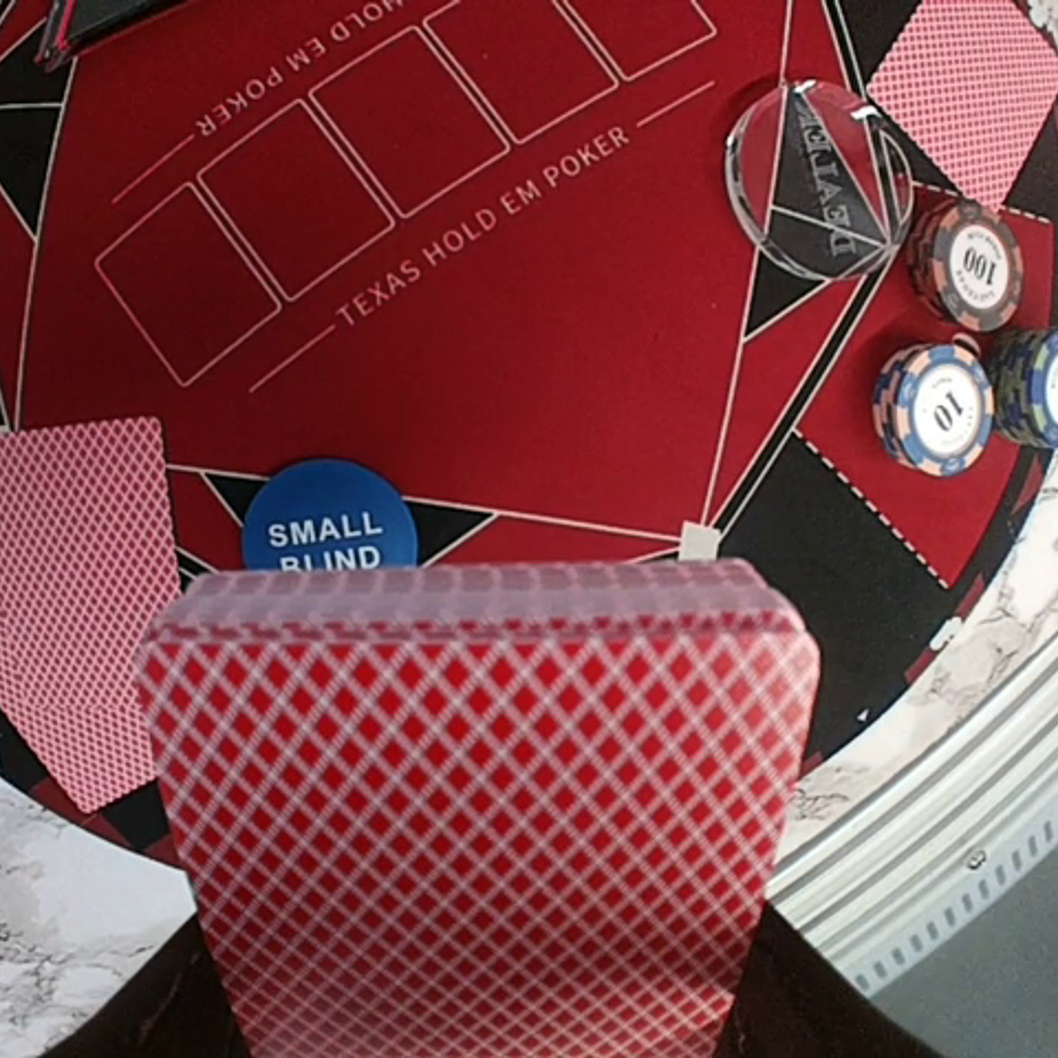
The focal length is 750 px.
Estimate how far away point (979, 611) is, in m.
0.230
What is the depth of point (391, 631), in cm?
6.3
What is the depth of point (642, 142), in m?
0.182
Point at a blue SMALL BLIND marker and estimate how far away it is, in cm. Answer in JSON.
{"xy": [325, 512], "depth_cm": 19.8}
